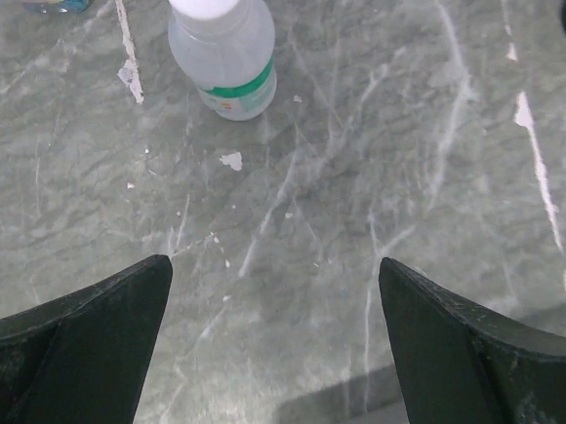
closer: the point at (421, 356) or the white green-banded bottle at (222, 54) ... point at (421, 356)
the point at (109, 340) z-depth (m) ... 0.102
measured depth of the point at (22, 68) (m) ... 0.231
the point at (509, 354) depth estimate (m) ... 0.066
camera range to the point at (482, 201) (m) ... 0.229
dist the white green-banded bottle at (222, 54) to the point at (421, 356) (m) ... 0.131
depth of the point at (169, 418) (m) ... 0.230
